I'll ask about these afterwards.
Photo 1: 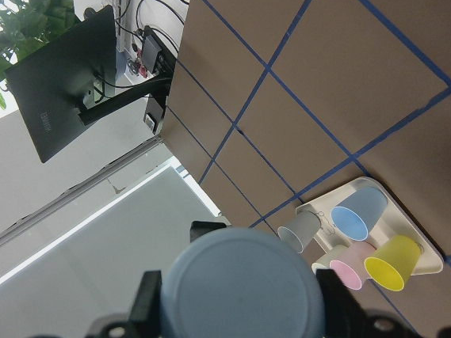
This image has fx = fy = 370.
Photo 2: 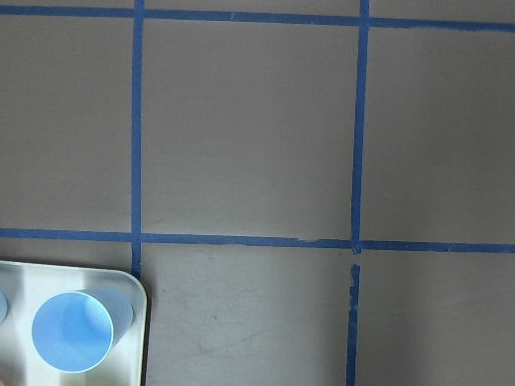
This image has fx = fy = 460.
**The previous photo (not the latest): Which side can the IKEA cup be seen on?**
right

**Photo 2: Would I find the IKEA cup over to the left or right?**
left

